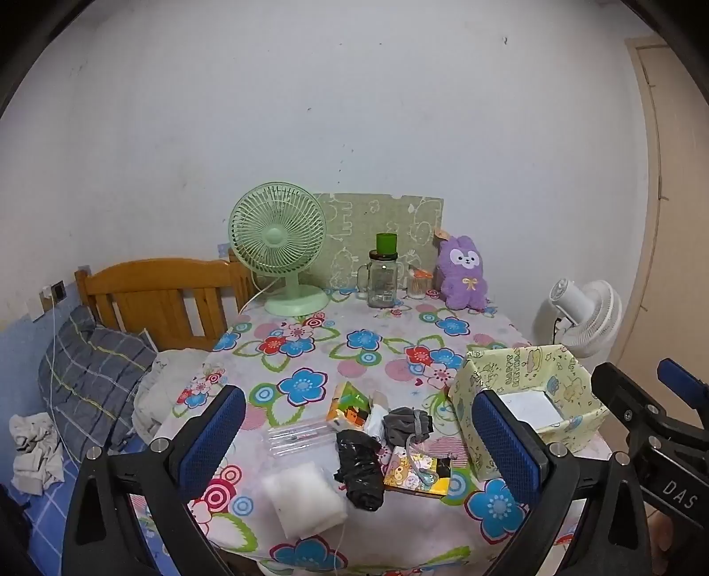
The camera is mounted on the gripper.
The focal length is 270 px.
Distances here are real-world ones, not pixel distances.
range the point at (170, 246) to the point at (305, 497): 868 mm.
sensor-to-point at (305, 497) distance: 236 mm.
the point at (270, 119) → the point at (325, 521) length: 865 mm.
direct distance the point at (371, 386)–the point at (375, 120): 666 mm.
the point at (270, 119) distance from lens: 601 mm.
the point at (387, 276) depth value: 668 mm.
